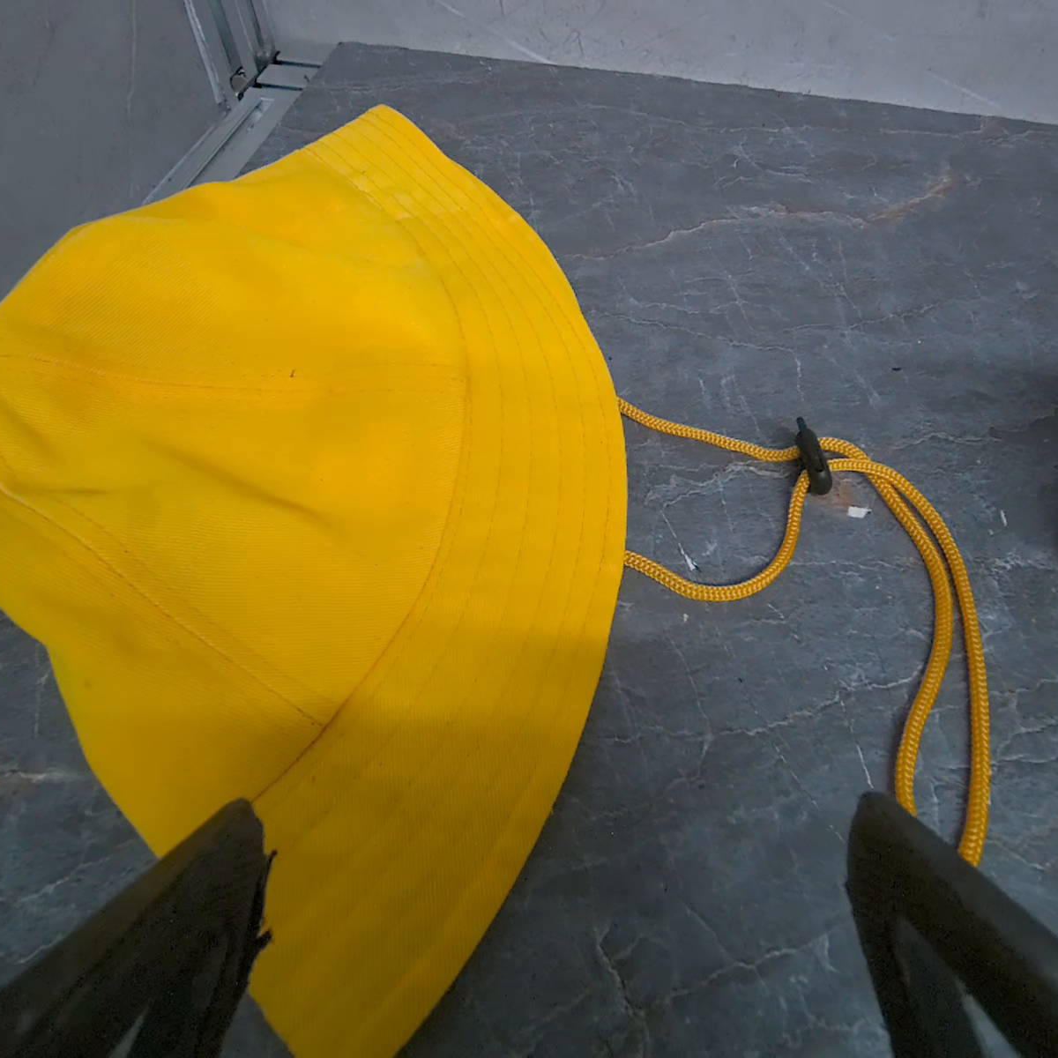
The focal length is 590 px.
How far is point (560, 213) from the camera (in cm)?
26.3
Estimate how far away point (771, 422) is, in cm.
20.4
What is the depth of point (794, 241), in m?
0.260
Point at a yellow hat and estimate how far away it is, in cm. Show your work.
Position in the image: (284, 468)
Opposite edges: (130, 212), (533, 841)
Span in pixels = √((533 - 130)² + (841 - 212)²) = 747 px
Actual span ≈ 20.2 cm
Distance = focal length · actual span / span in pixels = 590 · 20.2 / 747 = 16.0 cm
